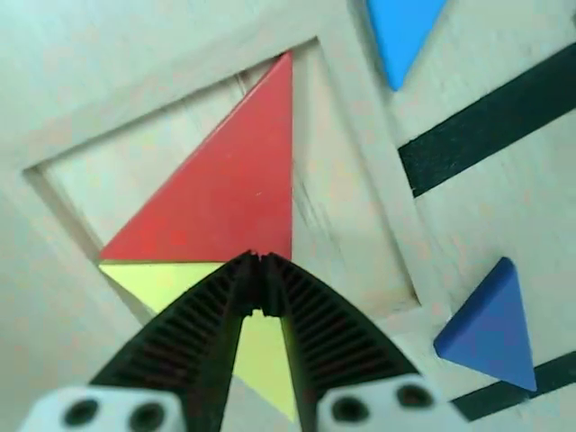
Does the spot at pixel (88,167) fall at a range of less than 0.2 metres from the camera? Yes.
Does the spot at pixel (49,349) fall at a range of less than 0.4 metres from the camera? Yes.
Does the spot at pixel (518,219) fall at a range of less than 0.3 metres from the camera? Yes.
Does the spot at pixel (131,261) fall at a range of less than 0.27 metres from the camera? Yes.
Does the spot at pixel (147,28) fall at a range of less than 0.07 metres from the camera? No.
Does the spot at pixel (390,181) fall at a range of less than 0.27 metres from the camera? Yes.
